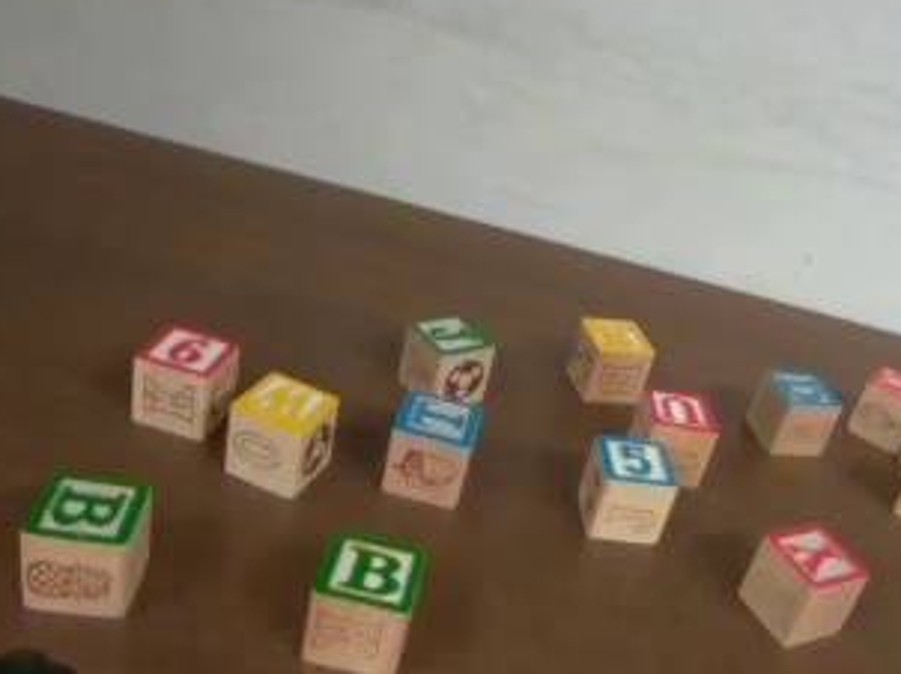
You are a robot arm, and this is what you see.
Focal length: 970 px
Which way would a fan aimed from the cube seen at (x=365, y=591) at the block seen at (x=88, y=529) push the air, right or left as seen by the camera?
Left.
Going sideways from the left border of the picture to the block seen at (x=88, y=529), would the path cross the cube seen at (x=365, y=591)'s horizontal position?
No.
